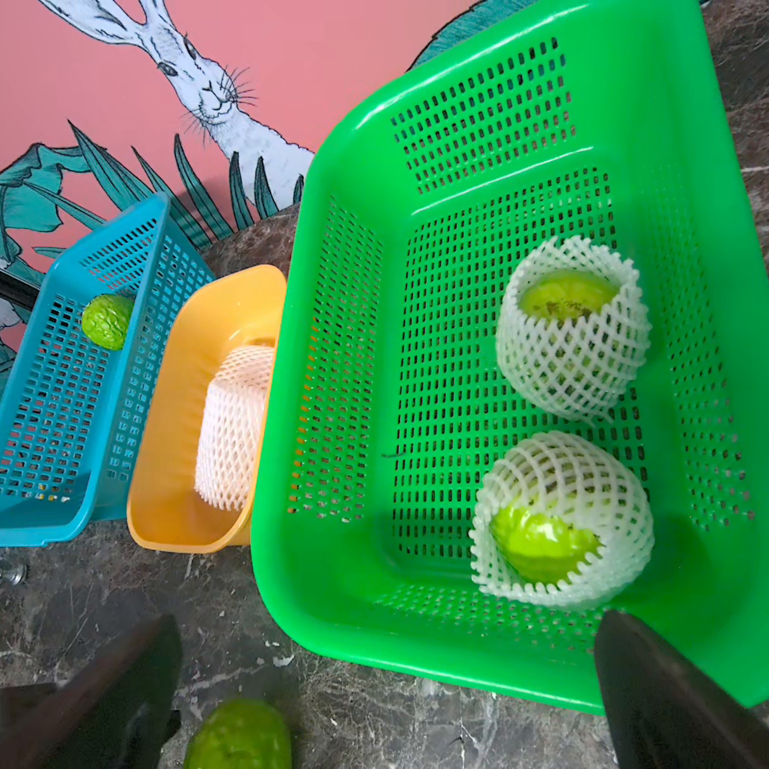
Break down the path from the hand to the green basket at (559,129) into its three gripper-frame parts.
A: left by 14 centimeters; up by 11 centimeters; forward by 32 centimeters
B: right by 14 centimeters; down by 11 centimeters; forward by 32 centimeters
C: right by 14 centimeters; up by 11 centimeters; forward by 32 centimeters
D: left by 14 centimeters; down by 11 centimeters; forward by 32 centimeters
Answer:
C: right by 14 centimeters; up by 11 centimeters; forward by 32 centimeters
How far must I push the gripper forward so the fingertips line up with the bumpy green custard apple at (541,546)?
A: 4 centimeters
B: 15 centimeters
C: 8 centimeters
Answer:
C: 8 centimeters
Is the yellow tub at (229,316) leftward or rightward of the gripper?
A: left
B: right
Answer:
A: left
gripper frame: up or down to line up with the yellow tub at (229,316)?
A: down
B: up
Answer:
A: down
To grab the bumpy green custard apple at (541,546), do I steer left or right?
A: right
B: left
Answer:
A: right
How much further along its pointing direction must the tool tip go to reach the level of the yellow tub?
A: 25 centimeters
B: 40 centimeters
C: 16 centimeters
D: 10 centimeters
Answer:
B: 40 centimeters
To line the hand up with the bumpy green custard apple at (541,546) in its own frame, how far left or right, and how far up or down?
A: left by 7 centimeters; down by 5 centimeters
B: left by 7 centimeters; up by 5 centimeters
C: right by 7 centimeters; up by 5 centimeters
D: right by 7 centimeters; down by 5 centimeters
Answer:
D: right by 7 centimeters; down by 5 centimeters
